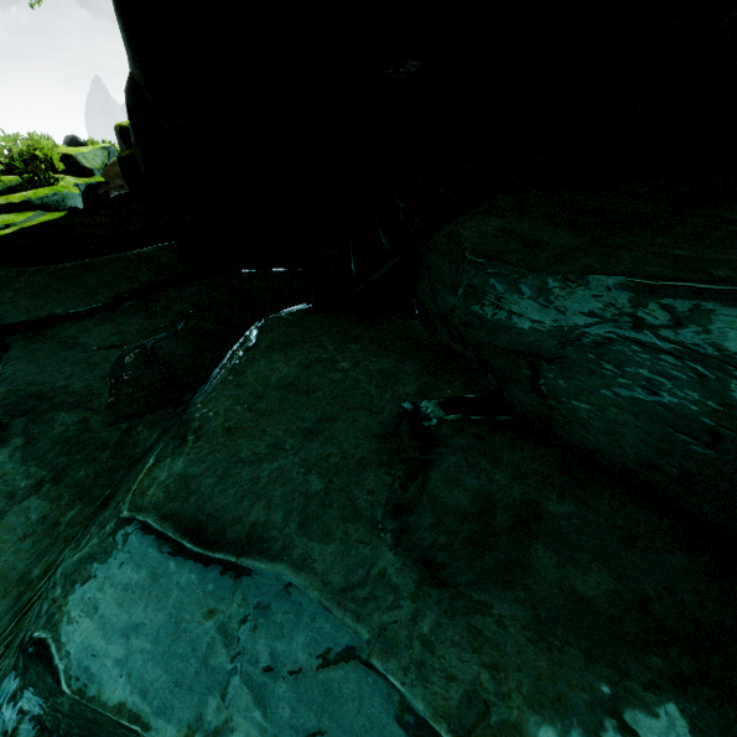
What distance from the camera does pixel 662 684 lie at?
109cm

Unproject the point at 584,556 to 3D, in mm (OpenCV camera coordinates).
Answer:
(776, 681, 1447)

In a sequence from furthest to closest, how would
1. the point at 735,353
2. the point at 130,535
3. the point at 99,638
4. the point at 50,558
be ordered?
1. the point at 50,558
2. the point at 130,535
3. the point at 99,638
4. the point at 735,353

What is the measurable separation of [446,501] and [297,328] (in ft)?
6.26

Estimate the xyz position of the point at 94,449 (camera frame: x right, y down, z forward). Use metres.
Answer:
(-1.79, 0.53, 2.55)

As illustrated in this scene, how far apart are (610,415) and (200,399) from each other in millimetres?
2240

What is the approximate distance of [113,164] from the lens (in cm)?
1153

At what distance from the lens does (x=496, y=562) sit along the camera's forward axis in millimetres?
1440

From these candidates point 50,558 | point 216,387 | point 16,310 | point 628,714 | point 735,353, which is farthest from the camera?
point 16,310

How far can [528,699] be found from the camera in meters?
1.07

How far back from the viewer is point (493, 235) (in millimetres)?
2325

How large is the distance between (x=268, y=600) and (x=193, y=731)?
413mm

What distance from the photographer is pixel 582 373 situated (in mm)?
1799

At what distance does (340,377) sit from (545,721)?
5.96 feet

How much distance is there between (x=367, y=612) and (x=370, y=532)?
302 mm

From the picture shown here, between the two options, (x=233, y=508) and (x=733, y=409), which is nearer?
(x=733, y=409)

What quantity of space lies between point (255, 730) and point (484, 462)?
1.32 meters

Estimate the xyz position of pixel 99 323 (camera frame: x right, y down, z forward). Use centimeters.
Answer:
(-284, -47, 412)

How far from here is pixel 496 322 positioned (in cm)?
208

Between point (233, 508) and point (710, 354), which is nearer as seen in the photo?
point (710, 354)

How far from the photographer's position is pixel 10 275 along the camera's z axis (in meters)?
5.06

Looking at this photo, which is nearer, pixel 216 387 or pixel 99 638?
pixel 99 638

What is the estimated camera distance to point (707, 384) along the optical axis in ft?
4.71
